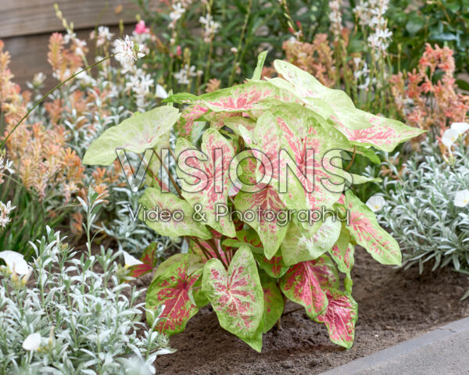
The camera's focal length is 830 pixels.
the plant stem located at (170,176)–the clump of plants located at (262,180) distance:
15.9 cm
breadth of the clump of plants located at (262,180):
41.1 cm
the plant stem located at (170,176) grasp width:
0.5 cm
the clump of plants located at (262,180) z-depth:
112.4 cm
the plant stem located at (170,176) camera depth:
121.3 cm
depth at the variegated leaf located at (345,112):
119.1 cm
